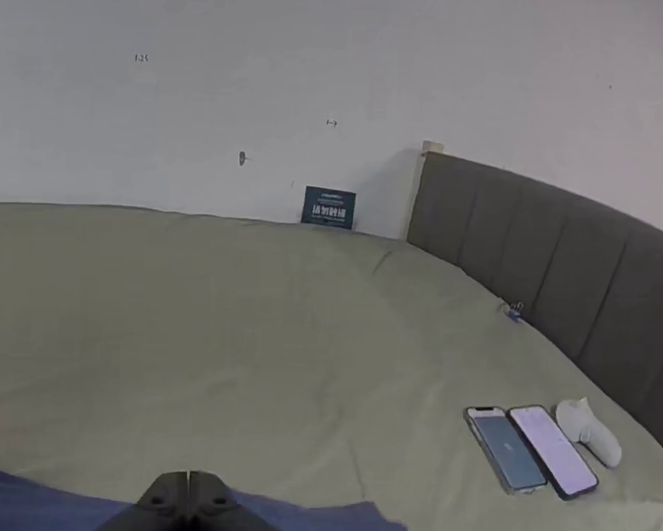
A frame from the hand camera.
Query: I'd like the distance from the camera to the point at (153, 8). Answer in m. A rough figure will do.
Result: 0.98 meters
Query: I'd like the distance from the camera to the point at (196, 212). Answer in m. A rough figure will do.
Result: 1.24 meters
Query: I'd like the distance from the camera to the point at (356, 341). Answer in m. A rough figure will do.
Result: 0.62 meters
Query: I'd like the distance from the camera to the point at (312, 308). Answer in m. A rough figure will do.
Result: 0.70 meters
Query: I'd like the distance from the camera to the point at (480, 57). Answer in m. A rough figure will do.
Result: 1.37 meters
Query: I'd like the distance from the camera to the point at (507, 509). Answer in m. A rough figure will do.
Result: 0.38 meters
